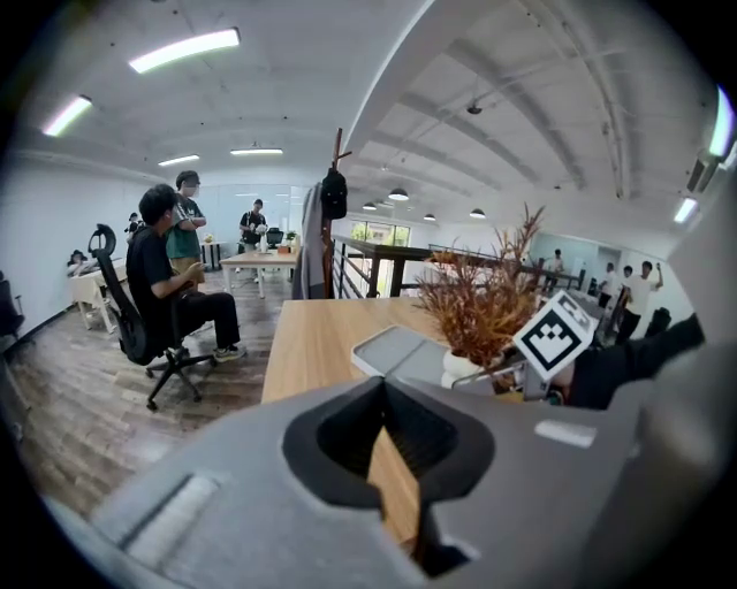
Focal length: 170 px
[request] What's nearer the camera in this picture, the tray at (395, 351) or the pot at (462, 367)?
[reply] The pot
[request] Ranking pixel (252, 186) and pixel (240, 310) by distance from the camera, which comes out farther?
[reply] Pixel (252, 186)
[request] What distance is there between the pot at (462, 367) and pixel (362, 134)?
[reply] 2.12 m
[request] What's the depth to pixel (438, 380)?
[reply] 0.36 m
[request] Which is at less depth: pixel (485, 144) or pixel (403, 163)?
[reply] Pixel (485, 144)
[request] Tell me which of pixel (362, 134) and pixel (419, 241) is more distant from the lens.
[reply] Pixel (419, 241)
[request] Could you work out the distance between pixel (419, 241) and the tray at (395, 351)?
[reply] 6.70 m
